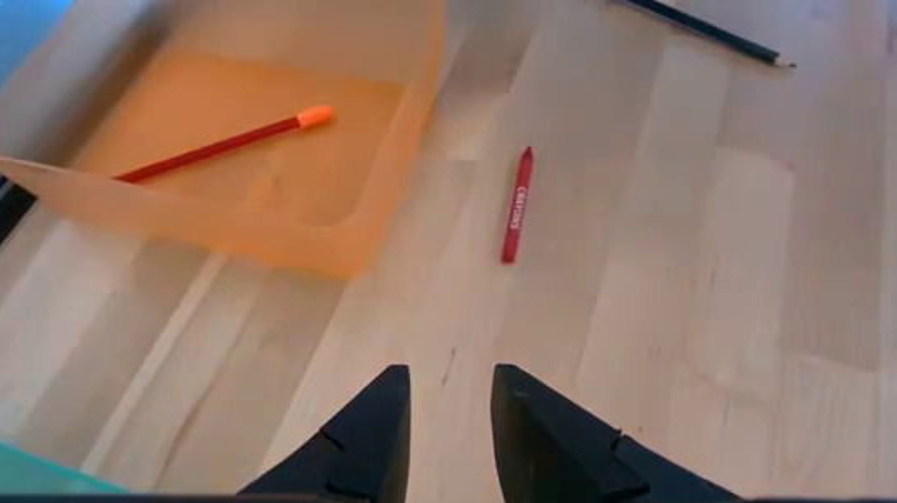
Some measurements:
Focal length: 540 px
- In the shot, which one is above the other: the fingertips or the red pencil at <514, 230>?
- The red pencil at <514, 230>.
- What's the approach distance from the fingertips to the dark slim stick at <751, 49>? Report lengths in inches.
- 12.7 in.
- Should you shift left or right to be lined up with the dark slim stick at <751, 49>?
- Right.
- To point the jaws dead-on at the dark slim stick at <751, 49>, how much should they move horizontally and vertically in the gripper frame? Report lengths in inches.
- Right by 9.3 in and up by 3.8 in.
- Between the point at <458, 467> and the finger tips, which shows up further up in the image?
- The finger tips.
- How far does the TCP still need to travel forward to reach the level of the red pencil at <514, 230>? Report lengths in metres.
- 0.228 m.
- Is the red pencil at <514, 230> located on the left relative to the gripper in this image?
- No.
